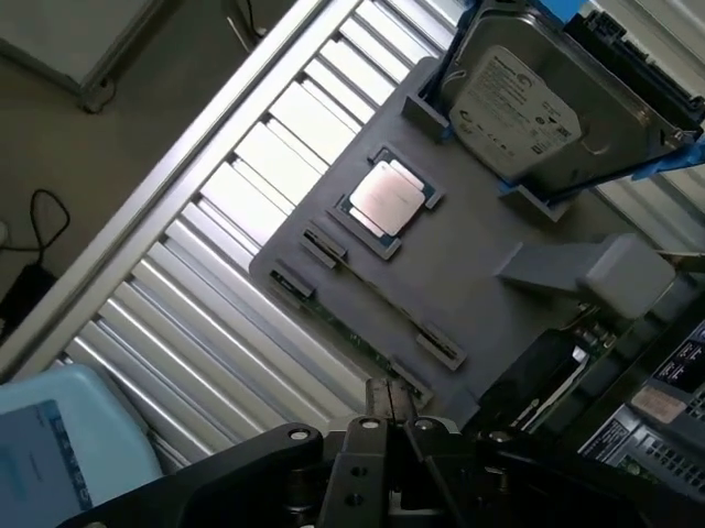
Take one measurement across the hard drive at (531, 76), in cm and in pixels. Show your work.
Real size ≈ 10.0 cm
Opposite edges: (469, 21), (634, 167)
Size in pixels = √((634 − 469)² + (167 − 21)²) = 220 px
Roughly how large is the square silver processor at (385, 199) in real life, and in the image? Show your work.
Real size ≈ 4.3 cm
Opposite edges: (369, 219), (409, 172)
Size in pixels = √((409 − 369)² + (219 − 172)²) = 62 px
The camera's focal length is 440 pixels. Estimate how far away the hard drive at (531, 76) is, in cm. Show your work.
Distance from the camera = focal length × real size / size in pixels = 440 × 10.0 / 220 = 20.0 cm
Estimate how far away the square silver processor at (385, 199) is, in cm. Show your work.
Distance from the camera = focal length × real size / size in pixels = 440 × 4.3 / 62 = 30.5 cm
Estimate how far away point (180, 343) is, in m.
0.33
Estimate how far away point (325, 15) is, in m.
0.32
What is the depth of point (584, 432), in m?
0.31
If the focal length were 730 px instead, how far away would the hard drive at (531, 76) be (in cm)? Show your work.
Distance from the camera = focal length × real size / size in pixels = 730 × 10.0 / 220 = 33.2 cm
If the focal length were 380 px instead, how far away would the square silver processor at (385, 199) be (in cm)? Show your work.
Distance from the camera = focal length × real size / size in pixels = 380 × 4.3 / 62 = 26.4 cm
